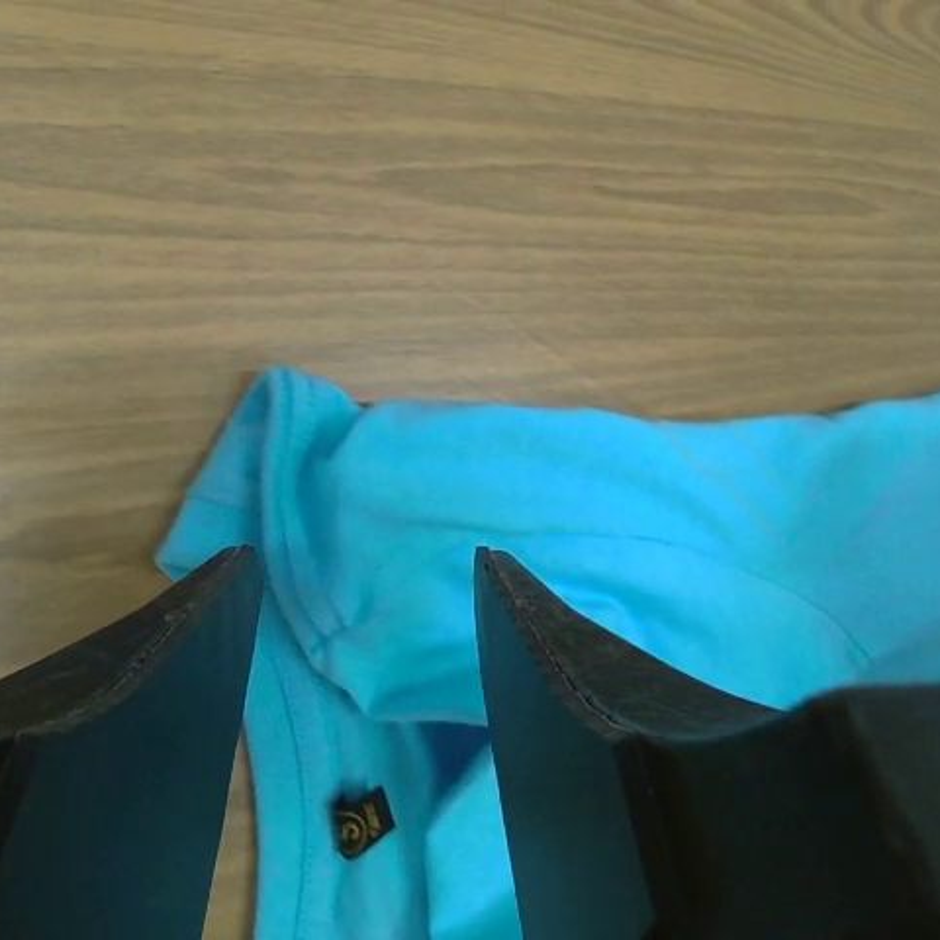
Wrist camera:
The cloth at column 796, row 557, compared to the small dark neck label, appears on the right side in the image.
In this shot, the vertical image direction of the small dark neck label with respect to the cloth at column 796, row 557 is down.
